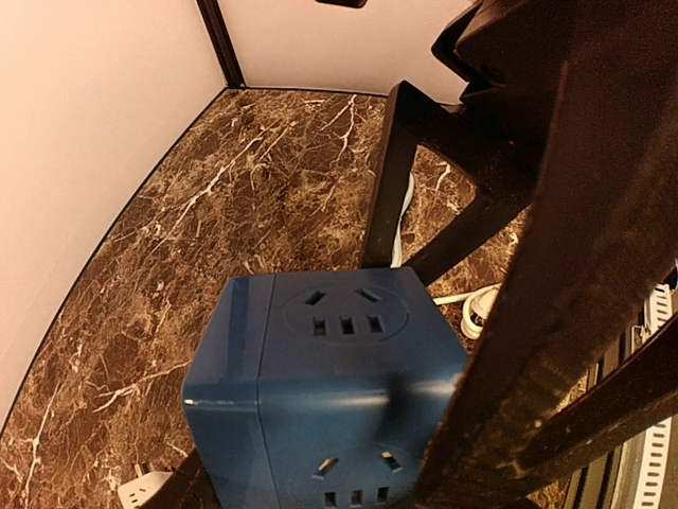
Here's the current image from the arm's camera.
[request] In a mirrored copy of this image, which would be further left, the dark blue socket cube at column 319, row 386 or the white power strip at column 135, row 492?
[reply] The dark blue socket cube
[request] If your gaze crosses the photo side to side and lands on the dark blue socket cube at column 319, row 386 earlier than the white power strip, which edge is it heading toward, left or right?
[reply] Left
[request] If the two objects were actually the same size, which would look bigger in the image, the white power strip or the dark blue socket cube at column 319, row 386?
[reply] The dark blue socket cube
